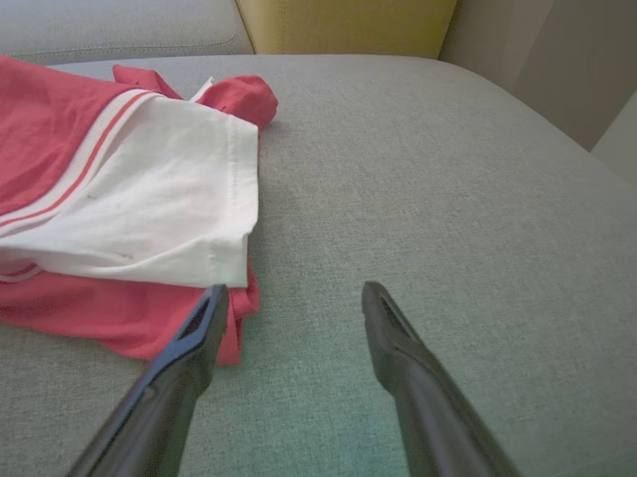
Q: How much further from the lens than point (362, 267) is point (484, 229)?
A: 1.6 inches.
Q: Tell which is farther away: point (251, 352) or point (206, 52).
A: Point (206, 52).
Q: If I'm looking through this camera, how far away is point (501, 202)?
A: 10.8 inches.
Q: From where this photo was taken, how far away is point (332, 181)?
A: 10.1 inches.
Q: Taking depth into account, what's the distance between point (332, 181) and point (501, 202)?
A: 5.2 inches.
